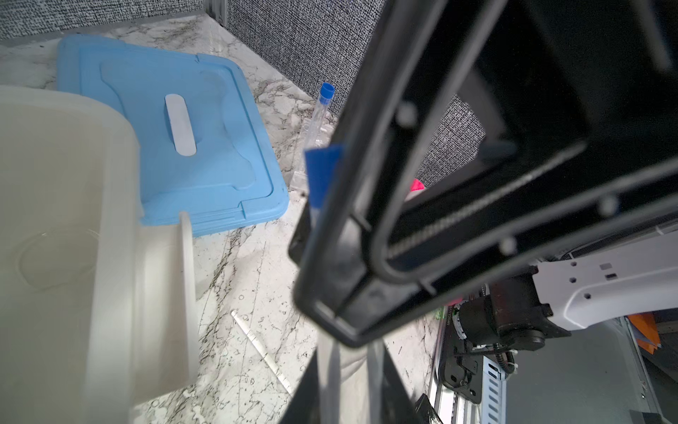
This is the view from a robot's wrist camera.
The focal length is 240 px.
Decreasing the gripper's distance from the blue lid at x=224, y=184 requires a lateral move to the left.
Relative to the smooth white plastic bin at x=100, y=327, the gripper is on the right.
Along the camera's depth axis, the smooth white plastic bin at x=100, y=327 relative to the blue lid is closer.
